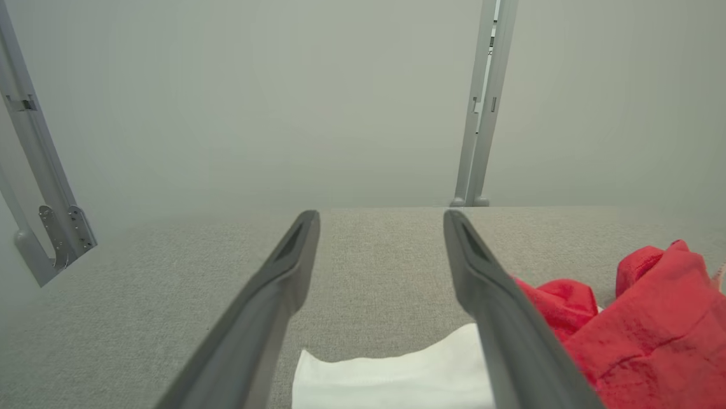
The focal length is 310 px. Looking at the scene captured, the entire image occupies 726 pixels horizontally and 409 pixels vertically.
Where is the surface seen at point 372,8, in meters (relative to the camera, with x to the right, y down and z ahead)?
(0.020, -0.402, 0.627)

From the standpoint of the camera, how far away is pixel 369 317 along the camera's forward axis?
0.911 feet

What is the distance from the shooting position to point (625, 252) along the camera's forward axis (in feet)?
1.206

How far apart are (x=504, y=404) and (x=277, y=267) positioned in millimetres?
60

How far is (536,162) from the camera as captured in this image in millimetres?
796

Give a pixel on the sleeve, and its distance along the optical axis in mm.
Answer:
[397, 385], 167 mm

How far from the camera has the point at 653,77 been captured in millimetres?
705

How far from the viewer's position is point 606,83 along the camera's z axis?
71.2 centimetres

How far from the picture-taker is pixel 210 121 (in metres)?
0.702

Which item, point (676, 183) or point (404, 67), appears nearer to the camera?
point (404, 67)

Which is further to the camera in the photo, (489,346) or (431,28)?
(431,28)

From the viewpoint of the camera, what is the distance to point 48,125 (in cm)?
67.5

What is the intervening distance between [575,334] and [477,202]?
27.18 inches

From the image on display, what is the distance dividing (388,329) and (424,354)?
0.081m

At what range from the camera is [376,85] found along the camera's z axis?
693 millimetres

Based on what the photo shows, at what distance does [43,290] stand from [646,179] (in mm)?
1260

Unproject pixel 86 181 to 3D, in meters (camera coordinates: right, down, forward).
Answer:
(-0.666, -0.056, 0.741)

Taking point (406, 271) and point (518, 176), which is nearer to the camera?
point (406, 271)
